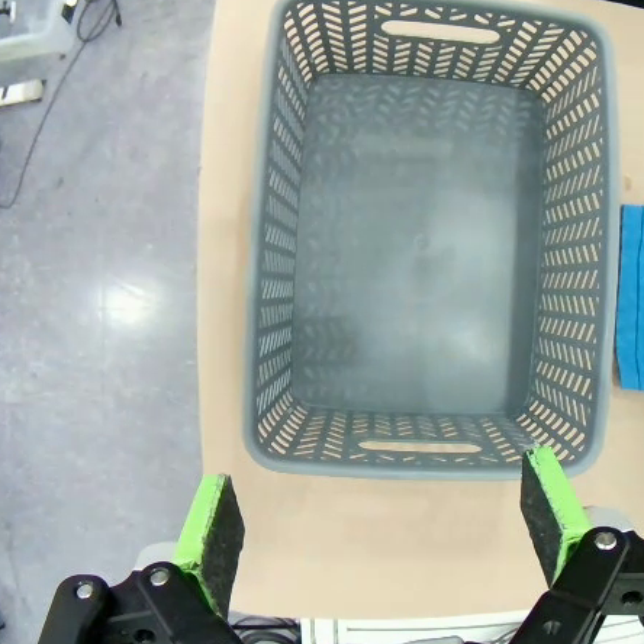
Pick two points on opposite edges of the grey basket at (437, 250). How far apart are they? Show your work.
Physical size ~ 22.1 cm
Edges: (253, 226), (617, 244)
Size in the image = sqrt((617 - 253)**2 + (244 - 226)**2) = 364 px
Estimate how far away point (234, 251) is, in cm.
42.0
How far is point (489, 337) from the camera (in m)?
0.427
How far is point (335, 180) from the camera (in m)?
0.414
